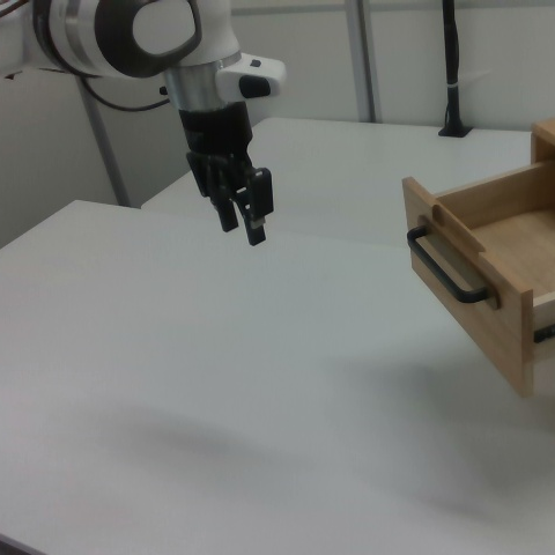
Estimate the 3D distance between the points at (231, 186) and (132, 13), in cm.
23.5
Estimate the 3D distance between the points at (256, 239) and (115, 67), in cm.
27.0
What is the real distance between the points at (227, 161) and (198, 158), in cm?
8.0
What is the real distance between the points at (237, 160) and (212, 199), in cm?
10.0
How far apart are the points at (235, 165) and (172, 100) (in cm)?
9.7
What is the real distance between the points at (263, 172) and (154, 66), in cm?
17.3
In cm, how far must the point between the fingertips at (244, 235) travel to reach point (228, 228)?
2.8
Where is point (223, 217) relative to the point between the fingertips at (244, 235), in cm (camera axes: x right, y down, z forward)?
-2.7, -2.2, 0.4
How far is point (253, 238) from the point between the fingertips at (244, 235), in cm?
3.6
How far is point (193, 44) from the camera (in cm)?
69.4
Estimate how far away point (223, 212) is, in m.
0.885
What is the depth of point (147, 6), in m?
0.635
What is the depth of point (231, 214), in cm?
89.5
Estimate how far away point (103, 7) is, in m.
0.623
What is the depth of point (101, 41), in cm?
63.2
